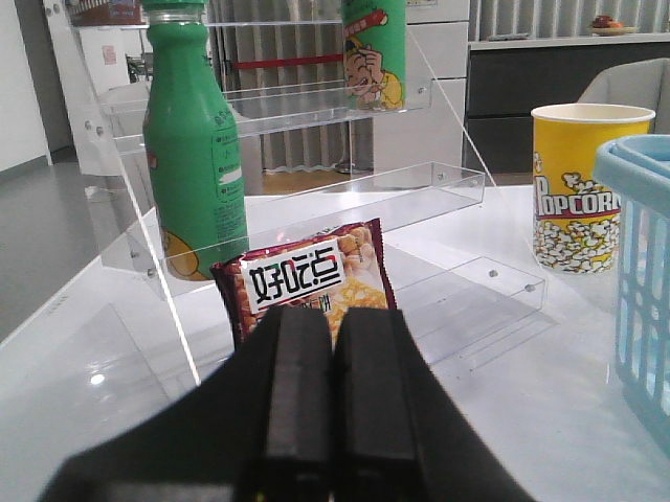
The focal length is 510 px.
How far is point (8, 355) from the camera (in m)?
0.486
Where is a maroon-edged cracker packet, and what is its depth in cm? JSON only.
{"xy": [309, 277], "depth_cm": 37.3}
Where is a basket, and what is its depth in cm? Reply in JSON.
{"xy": [638, 263], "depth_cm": 34.3}
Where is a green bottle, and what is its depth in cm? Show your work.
Location: (194, 157)
Edge pixels: (143, 143), (238, 133)
Apparent span = √((238 − 143)² + (143 − 133)²) = 96 px
Real span ≈ 6.6 cm
Depth = focal length × real span / apparent span = 510 × 6.6 / 96 = 35.1 cm
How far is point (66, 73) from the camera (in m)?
0.428
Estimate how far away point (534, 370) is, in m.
0.425
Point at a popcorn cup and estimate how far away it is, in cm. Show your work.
Location: (575, 189)
Edge pixels: (585, 273), (593, 104)
Apparent span = √((593 − 585)² + (273 − 104)²) = 169 px
Real span ≈ 19.5 cm
Depth = focal length × real span / apparent span = 510 × 19.5 / 169 = 58.8 cm
